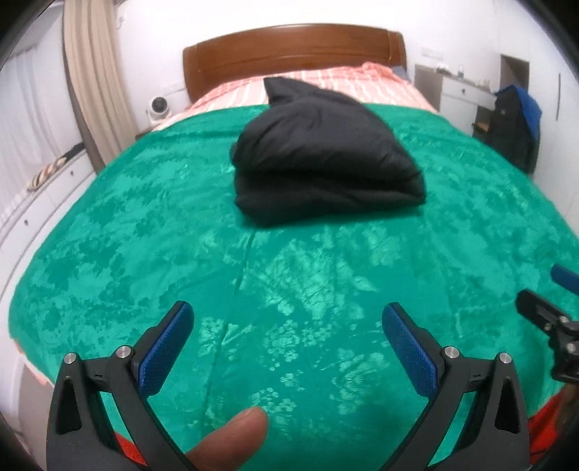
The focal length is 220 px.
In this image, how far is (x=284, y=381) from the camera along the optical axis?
15.6cm

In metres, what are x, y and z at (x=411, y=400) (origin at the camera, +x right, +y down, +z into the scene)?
(0.104, 0.134, 0.127)

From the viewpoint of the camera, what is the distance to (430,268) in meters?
0.22

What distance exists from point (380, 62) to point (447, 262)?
6.401 ft

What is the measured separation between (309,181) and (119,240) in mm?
322

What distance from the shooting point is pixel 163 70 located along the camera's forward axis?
1.50 m

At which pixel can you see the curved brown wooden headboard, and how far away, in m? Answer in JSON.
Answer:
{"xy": [293, 47], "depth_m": 1.314}

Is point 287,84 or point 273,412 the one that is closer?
point 273,412

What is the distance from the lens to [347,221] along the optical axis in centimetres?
28.6

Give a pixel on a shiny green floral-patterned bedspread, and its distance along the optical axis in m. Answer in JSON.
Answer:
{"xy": [144, 253], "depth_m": 0.275}

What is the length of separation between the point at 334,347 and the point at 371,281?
8.2cm

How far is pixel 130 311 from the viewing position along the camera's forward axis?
207 mm

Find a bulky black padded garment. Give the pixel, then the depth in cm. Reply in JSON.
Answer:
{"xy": [325, 152], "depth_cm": 23.0}

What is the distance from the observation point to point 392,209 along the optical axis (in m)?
0.29

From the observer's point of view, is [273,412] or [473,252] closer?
[273,412]

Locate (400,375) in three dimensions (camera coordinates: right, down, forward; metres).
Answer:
(0.096, 0.116, 0.146)

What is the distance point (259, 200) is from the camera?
27.2cm

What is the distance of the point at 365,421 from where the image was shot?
0.403 ft

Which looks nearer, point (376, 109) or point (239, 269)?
point (239, 269)

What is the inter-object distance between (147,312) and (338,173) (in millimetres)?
275
